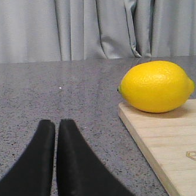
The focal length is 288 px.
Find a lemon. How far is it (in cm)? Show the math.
Location: (157, 86)
Edges: (135, 107), (178, 65)
Size in pixels = √((178 - 135)² + (107 - 65)²) = 60 px
Actual size ≈ 7.5 cm
Depth = focal length · actual size / size in pixels = 288 · 7.5 / 60 = 36.0 cm
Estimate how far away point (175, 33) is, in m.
0.764
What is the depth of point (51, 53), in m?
0.734
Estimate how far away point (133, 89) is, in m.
0.367
